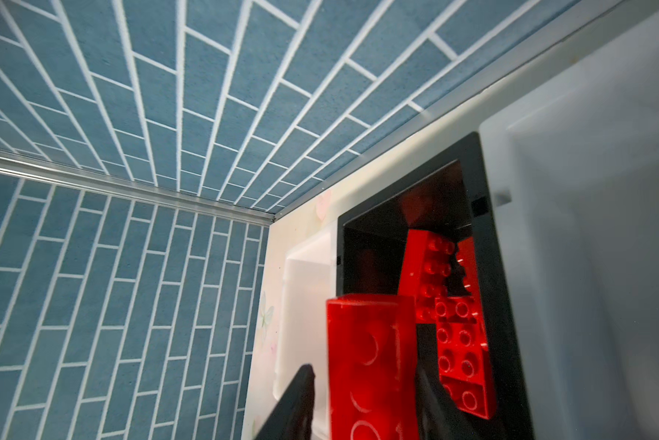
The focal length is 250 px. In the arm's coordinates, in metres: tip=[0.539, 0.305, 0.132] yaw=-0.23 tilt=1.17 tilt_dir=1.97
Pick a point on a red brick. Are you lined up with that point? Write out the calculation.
Red brick: pixel (368, 369)
Spot straight below the gripper: (474, 363)
Gap right in the image ≈ 0.014 m (as if seen from straight overhead; perspective puts the point's pixel left of the landing spot)
Gap up in the image ≈ 0.002 m
Image right, in the arm's axes = (cos(yaw), sin(yaw)) = (cos(-0.23), sin(-0.23)) = (0.974, -0.228)
Image up, in the arm's axes = (-sin(yaw), cos(yaw)) = (0.228, 0.974)
Move = gap right × image right + gap up × image up = 0.014 × (0.974, -0.228) + 0.002 × (0.228, 0.974) = (0.014, -0.001) m
New position = tip + move = (0.539, 0.305) + (0.014, -0.001) = (0.553, 0.304) m
Length of the move = √(0.014² + (-0.001)²) = 0.014 m
Lined up (within 0.02 m)? 0.014 < 0.02, so yes
